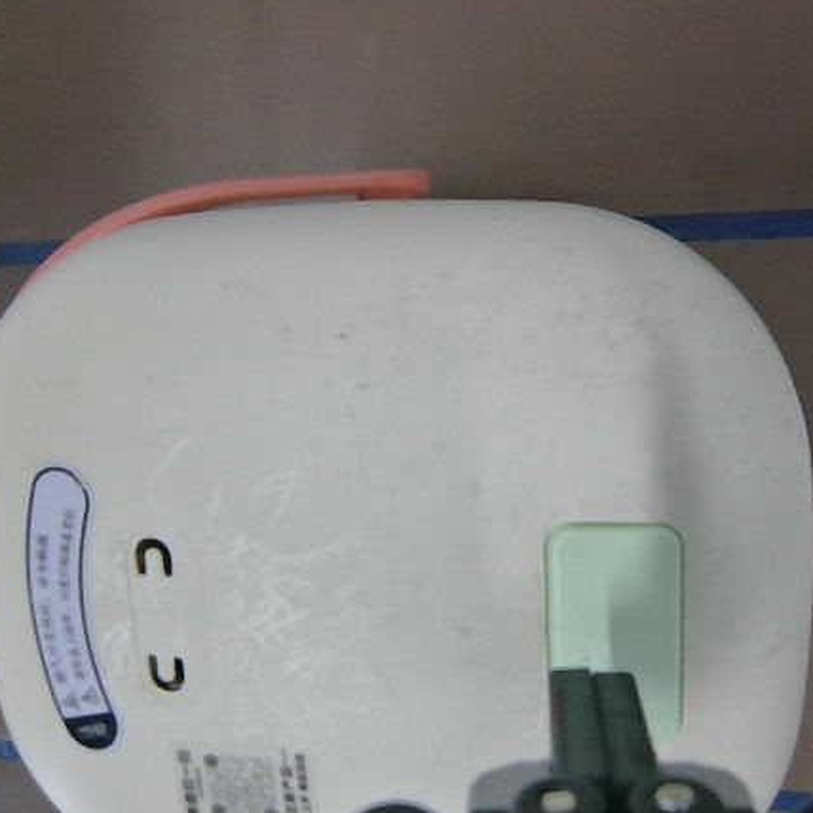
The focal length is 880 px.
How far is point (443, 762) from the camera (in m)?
0.18
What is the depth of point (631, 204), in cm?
32.6
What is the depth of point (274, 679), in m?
0.18
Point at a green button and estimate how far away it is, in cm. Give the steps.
Pixel: (612, 572)
Endpoints: (548, 632), (680, 632)
Size in pixels = 680 - 548 = 132 px
Physical size ≈ 2.5 cm
Depth = focal length * physical size / size in pixels = 880 * 2.5 / 132 = 16.7 cm
